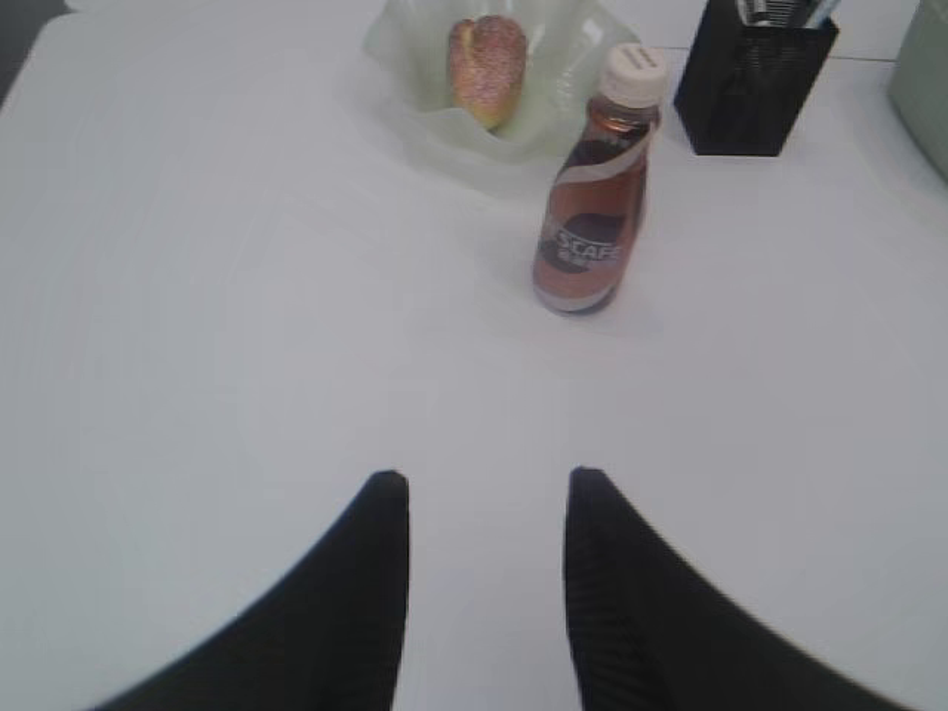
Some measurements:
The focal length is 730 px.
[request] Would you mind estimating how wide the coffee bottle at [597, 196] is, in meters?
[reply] Close to 0.047 m.
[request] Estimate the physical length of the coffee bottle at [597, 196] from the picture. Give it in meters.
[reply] It's 0.163 m long.
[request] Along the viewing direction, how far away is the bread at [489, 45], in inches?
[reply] The depth is 21.2 in.
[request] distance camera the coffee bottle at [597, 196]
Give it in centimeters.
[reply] 39.4 cm or so.
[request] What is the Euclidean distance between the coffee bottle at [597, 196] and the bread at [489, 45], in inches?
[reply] About 8.2 in apart.
